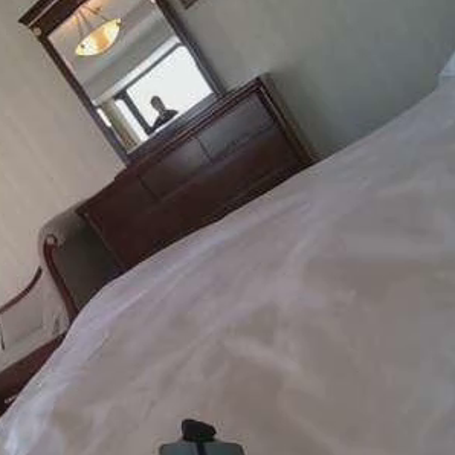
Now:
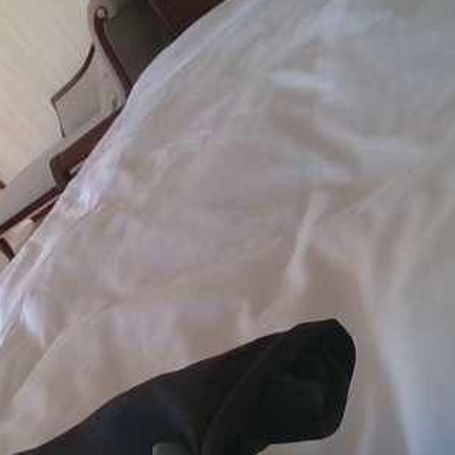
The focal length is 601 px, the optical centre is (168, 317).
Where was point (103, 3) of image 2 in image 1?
[53, 232]
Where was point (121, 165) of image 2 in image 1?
[55, 417]
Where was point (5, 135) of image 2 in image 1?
out of view
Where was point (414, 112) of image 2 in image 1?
[409, 421]
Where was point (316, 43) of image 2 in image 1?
[274, 311]
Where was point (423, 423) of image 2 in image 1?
out of view
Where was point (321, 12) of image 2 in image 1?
[275, 277]
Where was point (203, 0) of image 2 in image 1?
[148, 236]
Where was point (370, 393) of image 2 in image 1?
out of view
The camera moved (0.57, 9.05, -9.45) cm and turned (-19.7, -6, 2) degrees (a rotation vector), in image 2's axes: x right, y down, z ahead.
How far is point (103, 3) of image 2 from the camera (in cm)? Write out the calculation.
In image 1: (53, 232)
Lens distortion: small
Without the rotation = (53, 232) rotated by (19.7, 6, -2) degrees = (101, 8)
Disparity in y = 8 − 3 = 5 px, too small to triangulate
Estimated depth ≈ 285.9 cm
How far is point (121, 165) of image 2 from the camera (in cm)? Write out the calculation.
In image 1: (55, 417)
Lens distortion: small
Without the rotation = (55, 417) rotated by (19.7, 6, -2) degrees = (119, 211)
Disparity in y = 211 − 165 = 46 px
Pixels from centre = 211 − 317 = -106 px
Depth = (focal length × move down − pixels from centre × move ahead) / disparity = (601 × 9.05 − (-106) × (-9.45)) / 46 = (5439.05 − 1001.7) / 46 = 4437.35 / 46 = 96.5 cm
